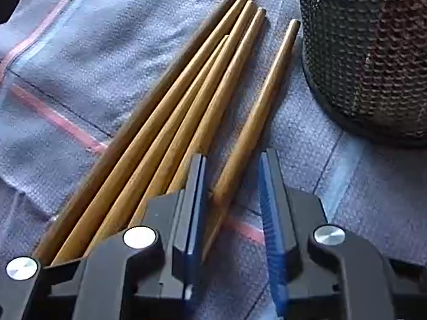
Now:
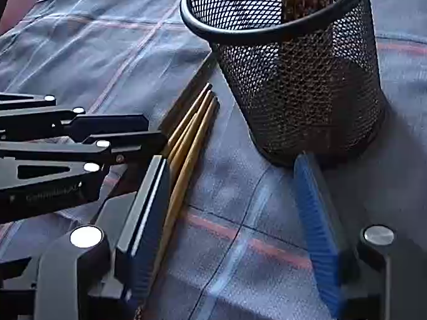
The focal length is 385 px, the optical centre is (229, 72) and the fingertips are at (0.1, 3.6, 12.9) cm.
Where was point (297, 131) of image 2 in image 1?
[410, 89]
